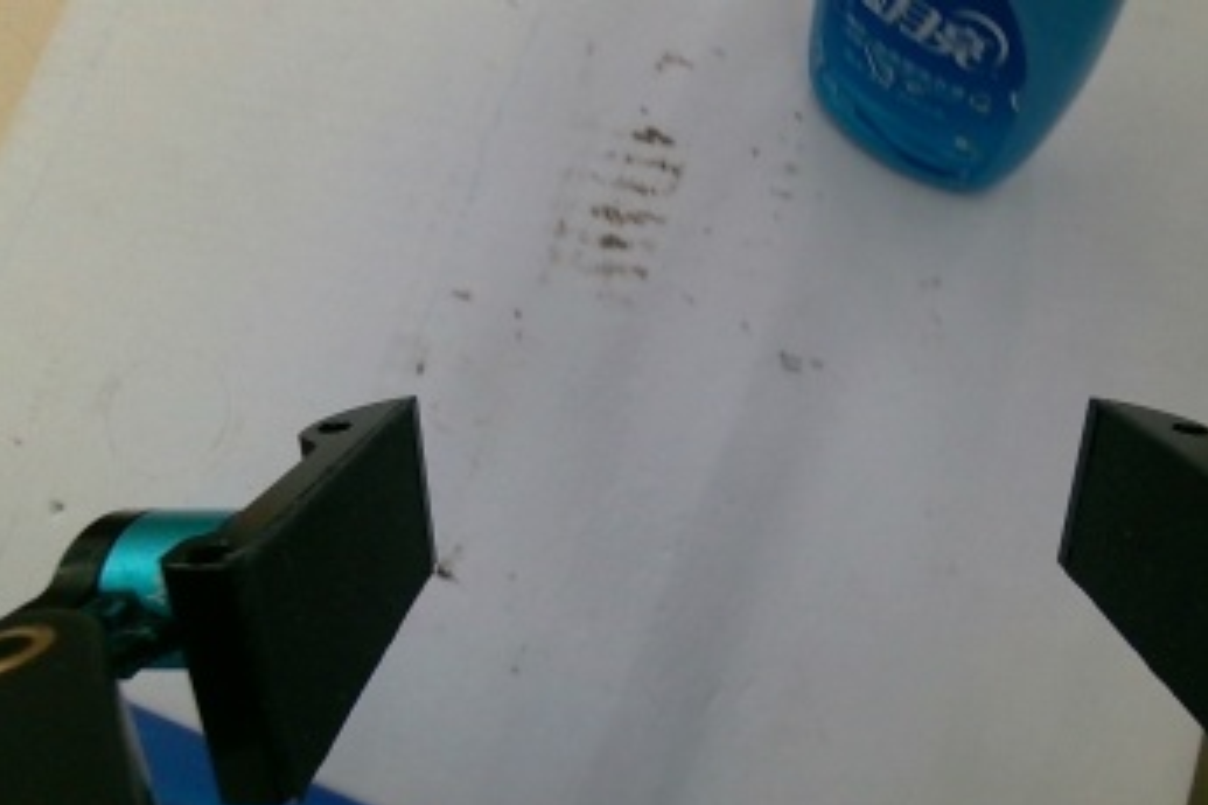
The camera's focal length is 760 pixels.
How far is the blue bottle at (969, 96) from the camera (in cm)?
25.0
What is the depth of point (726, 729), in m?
0.25
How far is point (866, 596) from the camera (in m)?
0.26
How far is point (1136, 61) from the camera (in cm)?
28.2
